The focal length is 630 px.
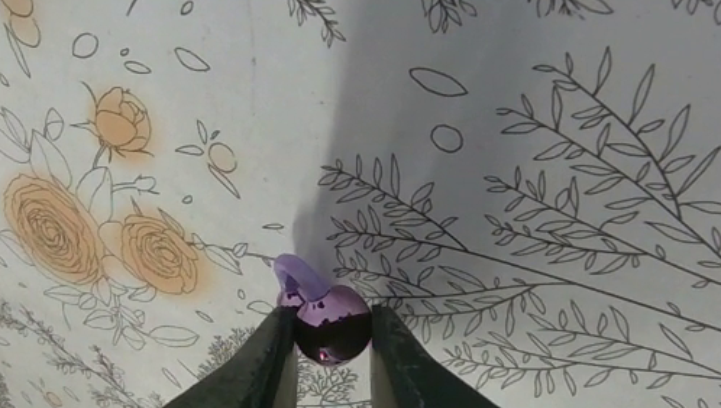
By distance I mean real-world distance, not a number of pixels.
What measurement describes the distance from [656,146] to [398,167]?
0.048 meters

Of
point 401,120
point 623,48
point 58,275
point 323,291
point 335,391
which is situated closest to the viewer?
point 623,48

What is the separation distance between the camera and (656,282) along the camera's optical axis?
12.1 cm

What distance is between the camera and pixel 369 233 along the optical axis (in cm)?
14.2

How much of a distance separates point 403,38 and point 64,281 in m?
0.144

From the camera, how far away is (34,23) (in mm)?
152

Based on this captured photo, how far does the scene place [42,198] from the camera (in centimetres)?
18.4

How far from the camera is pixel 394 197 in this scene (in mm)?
135

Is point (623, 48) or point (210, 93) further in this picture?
point (210, 93)

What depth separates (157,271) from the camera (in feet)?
0.586

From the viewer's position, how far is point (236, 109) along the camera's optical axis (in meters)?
0.141

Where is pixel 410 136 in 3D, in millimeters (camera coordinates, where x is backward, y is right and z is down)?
(-127, 10, -13)

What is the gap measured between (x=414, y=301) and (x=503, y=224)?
3.1 cm

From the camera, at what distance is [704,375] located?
12.7cm

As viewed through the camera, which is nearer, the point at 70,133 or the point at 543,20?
the point at 543,20

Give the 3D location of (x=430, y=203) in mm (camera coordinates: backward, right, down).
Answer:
(-133, 15, 0)

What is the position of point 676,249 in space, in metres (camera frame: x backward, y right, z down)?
(-0.117, 0.058, 0.009)

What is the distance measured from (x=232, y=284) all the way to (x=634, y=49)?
0.368 ft

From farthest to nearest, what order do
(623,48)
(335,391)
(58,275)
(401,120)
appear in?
(58,275)
(335,391)
(401,120)
(623,48)

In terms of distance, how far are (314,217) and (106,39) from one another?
6.4 cm

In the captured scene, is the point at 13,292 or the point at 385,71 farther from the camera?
the point at 13,292

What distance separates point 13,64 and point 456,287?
0.126 metres

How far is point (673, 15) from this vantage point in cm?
10.0
